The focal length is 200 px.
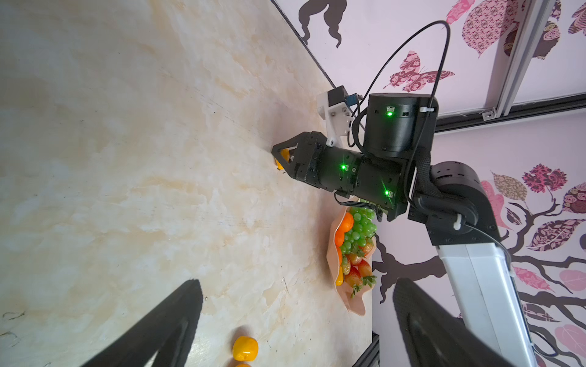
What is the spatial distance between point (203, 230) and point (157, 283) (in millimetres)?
63

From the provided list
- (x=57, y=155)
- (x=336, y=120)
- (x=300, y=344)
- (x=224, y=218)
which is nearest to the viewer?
(x=57, y=155)

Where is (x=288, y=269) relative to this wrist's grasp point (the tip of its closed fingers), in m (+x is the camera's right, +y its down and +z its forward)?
(-0.011, 0.106, 0.272)

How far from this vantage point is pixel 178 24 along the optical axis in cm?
23.7

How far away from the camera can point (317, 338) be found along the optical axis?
0.43 m

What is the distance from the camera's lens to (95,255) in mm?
167

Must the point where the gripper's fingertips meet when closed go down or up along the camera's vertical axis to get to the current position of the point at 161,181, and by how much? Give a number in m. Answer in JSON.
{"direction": "up", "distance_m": 0.045}

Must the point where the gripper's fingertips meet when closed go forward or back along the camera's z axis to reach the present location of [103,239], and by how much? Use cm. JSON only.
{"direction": "forward", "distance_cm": 7.6}

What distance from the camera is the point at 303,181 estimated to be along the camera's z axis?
0.28 meters

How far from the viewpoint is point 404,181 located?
8.90 inches

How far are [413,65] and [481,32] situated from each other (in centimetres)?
14.6

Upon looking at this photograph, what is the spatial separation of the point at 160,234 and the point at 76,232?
0.06 metres

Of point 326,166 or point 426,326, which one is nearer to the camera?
point 426,326

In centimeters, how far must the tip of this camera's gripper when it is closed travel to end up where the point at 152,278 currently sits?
17.6

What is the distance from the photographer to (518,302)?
21.3 centimetres

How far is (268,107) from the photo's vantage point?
13.96 inches

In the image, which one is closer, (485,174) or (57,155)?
(57,155)

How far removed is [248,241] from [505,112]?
895 mm

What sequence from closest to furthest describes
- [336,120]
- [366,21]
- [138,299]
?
[138,299]
[336,120]
[366,21]

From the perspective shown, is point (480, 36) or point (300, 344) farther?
point (480, 36)

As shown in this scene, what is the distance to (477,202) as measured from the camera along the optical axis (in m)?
0.19

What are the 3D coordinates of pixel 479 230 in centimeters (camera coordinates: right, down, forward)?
(17.4, 4.8, 19.3)

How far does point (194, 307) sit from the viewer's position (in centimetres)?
9.3

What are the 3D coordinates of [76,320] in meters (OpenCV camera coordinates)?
(-0.166, 0.103, 0.156)

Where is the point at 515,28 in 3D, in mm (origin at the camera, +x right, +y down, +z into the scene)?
(498, -312, 462)

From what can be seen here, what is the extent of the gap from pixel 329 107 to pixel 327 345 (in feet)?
1.56

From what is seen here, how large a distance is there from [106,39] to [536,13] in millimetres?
700
